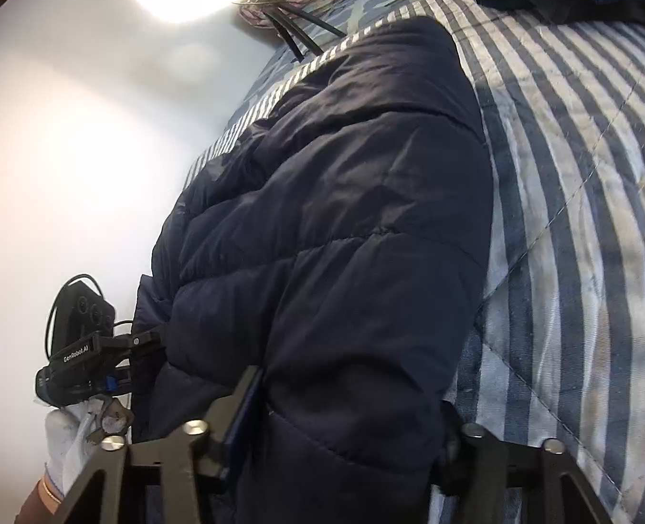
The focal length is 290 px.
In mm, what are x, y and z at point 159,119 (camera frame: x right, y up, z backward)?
(-407, 368, -587)

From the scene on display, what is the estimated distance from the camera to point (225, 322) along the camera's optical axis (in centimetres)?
13.1

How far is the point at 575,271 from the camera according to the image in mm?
77

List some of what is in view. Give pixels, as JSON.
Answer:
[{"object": "striped bedspread", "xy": [615, 202]}, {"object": "jacket", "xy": [338, 202]}]

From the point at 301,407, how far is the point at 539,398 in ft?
0.264

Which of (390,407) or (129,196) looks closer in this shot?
(390,407)

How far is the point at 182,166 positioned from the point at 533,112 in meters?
0.706

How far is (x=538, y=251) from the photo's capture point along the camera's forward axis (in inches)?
3.61

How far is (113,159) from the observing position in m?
0.501

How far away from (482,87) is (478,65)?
0.112 feet

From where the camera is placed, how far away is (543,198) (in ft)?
0.319

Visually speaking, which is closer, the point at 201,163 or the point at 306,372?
the point at 306,372

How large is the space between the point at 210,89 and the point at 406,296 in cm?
88.5

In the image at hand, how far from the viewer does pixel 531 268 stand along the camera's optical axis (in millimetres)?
92

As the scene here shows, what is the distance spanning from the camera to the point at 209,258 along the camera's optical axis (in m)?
0.157

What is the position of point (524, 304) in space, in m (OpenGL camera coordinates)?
(0.074, -0.014, -0.088)

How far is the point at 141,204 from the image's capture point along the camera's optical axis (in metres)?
0.550
